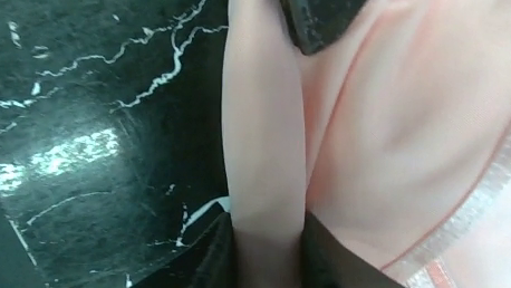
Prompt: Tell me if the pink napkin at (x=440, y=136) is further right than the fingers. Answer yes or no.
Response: yes

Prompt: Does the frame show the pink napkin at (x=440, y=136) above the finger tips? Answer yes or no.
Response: yes

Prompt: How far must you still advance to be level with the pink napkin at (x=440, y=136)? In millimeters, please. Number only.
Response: 18

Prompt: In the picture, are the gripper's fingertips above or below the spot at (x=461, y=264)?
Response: above

